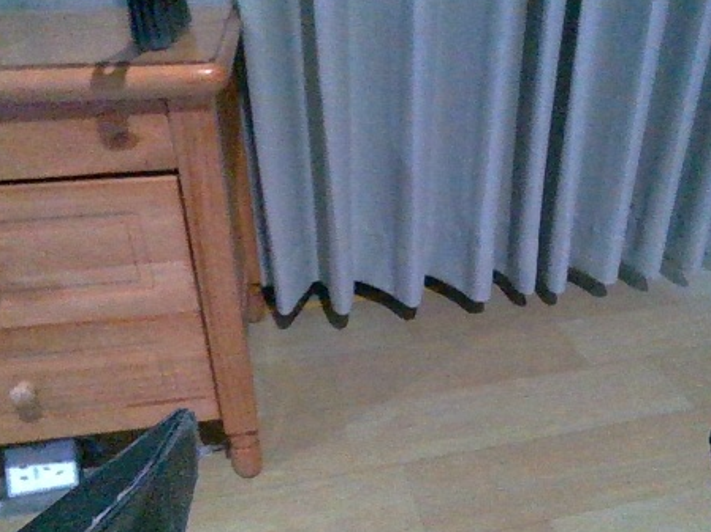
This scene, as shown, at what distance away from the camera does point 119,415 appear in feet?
2.275

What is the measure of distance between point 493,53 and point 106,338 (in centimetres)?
59.6

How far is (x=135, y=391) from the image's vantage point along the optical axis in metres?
0.684

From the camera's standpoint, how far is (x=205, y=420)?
704 mm

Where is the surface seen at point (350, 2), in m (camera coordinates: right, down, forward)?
(-0.005, -0.343, 0.836)

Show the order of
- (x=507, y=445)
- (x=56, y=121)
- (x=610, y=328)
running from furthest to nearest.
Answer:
1. (x=610, y=328)
2. (x=507, y=445)
3. (x=56, y=121)

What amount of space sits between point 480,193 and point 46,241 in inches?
22.58

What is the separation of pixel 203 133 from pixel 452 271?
54.3cm

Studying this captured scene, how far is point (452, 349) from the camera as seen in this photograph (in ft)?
3.537

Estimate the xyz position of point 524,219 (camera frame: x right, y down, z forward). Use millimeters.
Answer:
(259, -71, 952)

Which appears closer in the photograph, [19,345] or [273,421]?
[19,345]

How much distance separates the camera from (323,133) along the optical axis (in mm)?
876

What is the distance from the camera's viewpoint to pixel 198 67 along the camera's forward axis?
548 mm

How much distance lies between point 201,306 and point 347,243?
33.1cm

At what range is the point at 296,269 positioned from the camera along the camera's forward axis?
977 mm

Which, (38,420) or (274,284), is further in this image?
(274,284)

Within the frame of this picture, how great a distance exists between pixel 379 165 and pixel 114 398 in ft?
1.572

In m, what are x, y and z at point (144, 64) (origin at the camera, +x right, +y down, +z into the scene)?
(-0.176, -0.169, 0.548)

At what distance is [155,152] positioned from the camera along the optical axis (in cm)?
57.5

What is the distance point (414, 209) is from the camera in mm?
926

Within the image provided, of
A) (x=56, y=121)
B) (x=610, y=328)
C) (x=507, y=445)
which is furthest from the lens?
(x=610, y=328)

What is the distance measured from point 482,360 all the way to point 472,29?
520 millimetres
